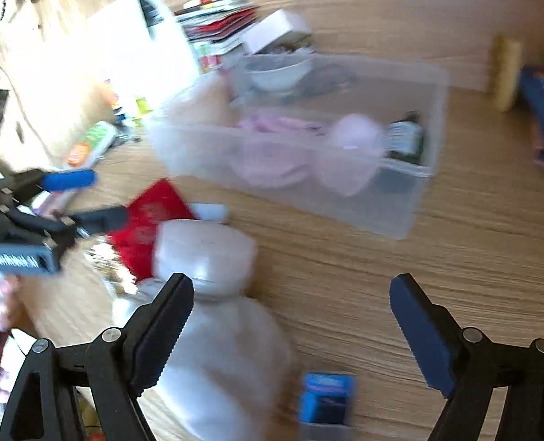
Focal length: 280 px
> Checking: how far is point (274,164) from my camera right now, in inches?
7.7
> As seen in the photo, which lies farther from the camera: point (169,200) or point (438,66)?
point (438,66)
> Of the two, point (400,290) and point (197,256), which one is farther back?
point (197,256)
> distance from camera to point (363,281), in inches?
7.0
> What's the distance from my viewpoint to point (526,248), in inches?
5.8
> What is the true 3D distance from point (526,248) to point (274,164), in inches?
8.3
